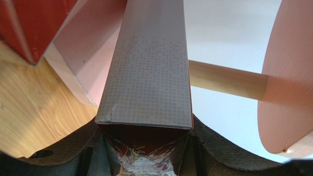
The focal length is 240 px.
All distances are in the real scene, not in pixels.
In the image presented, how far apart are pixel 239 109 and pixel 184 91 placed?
1.607 feet

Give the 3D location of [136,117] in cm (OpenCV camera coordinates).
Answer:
(-0.9, 1.2, 10.0)

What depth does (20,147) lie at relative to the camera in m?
0.169

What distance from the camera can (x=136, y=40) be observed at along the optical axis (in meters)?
0.131

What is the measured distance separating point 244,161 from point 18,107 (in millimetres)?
151

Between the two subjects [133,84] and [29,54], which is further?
[133,84]

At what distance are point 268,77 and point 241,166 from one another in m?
0.224

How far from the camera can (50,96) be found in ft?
0.626

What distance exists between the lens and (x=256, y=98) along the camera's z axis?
0.266m

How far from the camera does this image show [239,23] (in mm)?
372

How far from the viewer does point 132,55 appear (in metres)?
0.123

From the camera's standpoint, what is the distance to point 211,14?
14.69 inches

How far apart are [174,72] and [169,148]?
3.6cm

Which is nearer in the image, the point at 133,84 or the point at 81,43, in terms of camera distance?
the point at 133,84

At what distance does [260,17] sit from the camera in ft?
1.161

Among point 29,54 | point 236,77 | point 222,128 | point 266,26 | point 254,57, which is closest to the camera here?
point 29,54

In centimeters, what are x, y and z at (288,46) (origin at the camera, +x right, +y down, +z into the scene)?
(11.4, -3.6, 20.8)

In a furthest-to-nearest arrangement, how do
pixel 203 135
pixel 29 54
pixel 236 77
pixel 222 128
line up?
pixel 222 128 > pixel 236 77 > pixel 203 135 > pixel 29 54

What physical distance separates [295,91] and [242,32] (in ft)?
0.778

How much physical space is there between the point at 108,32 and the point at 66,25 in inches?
2.44

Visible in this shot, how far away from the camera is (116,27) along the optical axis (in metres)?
0.221

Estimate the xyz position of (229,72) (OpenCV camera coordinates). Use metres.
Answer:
(0.081, -0.017, 0.267)
